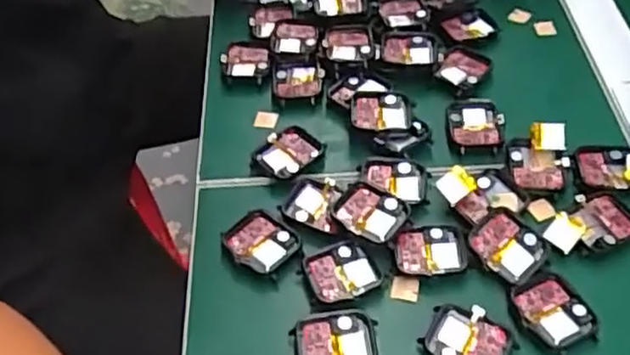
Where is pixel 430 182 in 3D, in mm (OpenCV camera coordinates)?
(77, 3, 446)

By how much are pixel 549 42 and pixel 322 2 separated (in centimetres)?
18.7

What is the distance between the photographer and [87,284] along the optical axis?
622 millimetres

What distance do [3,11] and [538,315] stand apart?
50.7 cm

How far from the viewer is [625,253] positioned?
404 millimetres

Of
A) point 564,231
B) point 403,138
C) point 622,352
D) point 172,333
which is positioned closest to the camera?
point 622,352

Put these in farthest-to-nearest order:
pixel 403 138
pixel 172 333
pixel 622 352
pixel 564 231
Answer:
pixel 172 333
pixel 403 138
pixel 564 231
pixel 622 352

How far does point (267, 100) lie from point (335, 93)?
2.04 inches

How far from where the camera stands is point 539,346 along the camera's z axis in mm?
368

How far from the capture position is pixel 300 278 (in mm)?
404

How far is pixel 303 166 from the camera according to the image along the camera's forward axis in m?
0.453

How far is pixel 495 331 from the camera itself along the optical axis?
1.213 feet

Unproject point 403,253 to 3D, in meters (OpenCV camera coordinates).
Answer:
(0.053, 0.046, 0.406)

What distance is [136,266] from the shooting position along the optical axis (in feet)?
2.133

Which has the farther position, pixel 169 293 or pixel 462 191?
pixel 169 293

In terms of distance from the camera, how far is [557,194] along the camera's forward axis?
1.431ft

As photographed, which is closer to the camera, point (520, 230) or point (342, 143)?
point (520, 230)

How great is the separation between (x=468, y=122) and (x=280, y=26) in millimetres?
168

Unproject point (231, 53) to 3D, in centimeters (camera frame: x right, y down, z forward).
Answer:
(-6.5, -9.7, 52.7)

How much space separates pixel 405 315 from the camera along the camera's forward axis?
0.386m

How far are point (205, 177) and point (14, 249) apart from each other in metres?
0.261

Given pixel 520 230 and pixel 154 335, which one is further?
pixel 154 335

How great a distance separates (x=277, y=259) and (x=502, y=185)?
15.4cm
